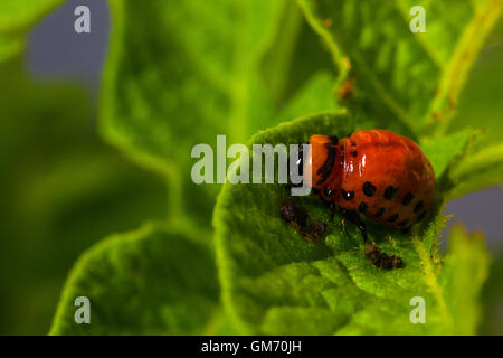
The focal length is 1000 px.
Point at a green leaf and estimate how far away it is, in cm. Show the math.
Position in the image: (328, 264)
Edge pixels: (216, 235), (468, 286)
Apparent size = √((468 − 216)² + (286 − 235)²) = 257 px
Actual size ≈ 1.7 cm
Depth = focal length × actual size ÷ apparent size = 1000 × 1.7 ÷ 257 = 6.6 cm
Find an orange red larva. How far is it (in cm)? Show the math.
Position in the image: (372, 176)
Edge pixels: (304, 153), (433, 195)
Apparent size = √((433 − 304)² + (195 − 153)²) = 136 px
Actual size ≈ 1.0 cm
Depth = focal length × actual size ÷ apparent size = 1000 × 1.0 ÷ 136 = 7.4 cm
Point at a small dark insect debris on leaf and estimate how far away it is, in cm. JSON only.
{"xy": [301, 220], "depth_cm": 6.8}
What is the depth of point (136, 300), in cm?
8.2
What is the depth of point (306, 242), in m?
0.067
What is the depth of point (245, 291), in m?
0.061
